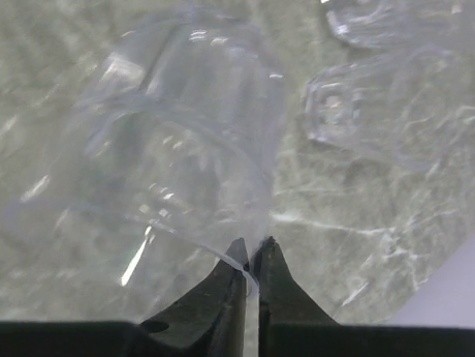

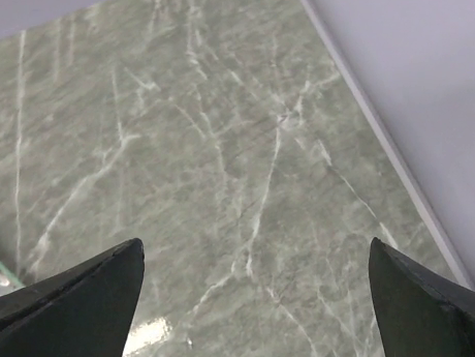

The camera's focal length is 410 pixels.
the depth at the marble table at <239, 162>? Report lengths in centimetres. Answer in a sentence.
In this image, the depth of the marble table at <239, 162> is roughly 44.0 centimeters.
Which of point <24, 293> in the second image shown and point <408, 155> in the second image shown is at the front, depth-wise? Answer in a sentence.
Looking at point <24, 293> in the second image shown and point <408, 155> in the second image shown, the camera sits closer to point <24, 293> in the second image shown.
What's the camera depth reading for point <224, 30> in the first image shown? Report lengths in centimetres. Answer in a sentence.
Point <224, 30> in the first image shown lies at roughly 21.2 centimeters from the camera.
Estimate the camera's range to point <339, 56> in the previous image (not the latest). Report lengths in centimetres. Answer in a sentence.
Seen from the camera, point <339, 56> in the previous image (not the latest) lies at a depth of 26.4 centimeters.
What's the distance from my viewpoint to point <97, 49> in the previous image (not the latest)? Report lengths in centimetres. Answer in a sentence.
Measured from the camera, point <97, 49> in the previous image (not the latest) is 18.0 centimeters away.
